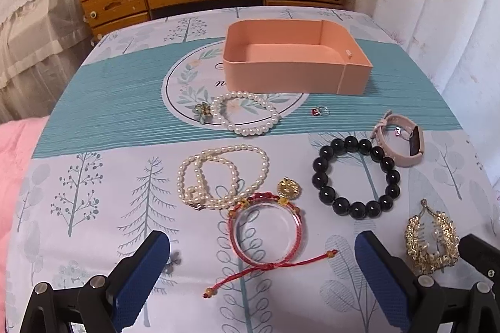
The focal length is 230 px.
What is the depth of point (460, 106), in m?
0.341
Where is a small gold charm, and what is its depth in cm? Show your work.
Pixel: (288, 189)
Opposite edges: (277, 184), (299, 194)
Size in pixels = sqrt((299 - 277)^2 + (194 - 184)^2) = 24 px
Physical size ≈ 2.2 cm
Distance from the camera = focal length * physical size / size in pixels = 230 * 2.2 / 24 = 21.1 cm
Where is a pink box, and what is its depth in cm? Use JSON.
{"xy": [268, 55], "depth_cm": 32.3}
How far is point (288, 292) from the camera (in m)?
0.161
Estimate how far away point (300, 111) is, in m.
0.262
